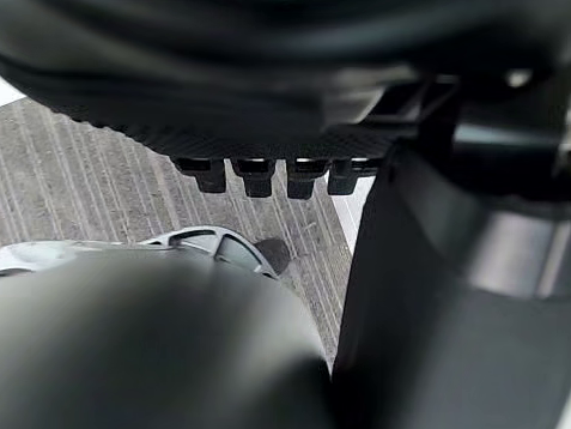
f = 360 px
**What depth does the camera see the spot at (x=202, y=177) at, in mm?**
128 millimetres.

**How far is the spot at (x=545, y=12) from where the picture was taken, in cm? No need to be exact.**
4 centimetres.

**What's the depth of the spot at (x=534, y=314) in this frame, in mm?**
40 millimetres.

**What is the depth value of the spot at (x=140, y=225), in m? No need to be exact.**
0.63 metres.

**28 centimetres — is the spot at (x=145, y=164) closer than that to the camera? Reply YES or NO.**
NO.

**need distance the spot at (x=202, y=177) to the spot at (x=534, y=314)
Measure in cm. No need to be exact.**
11 centimetres.

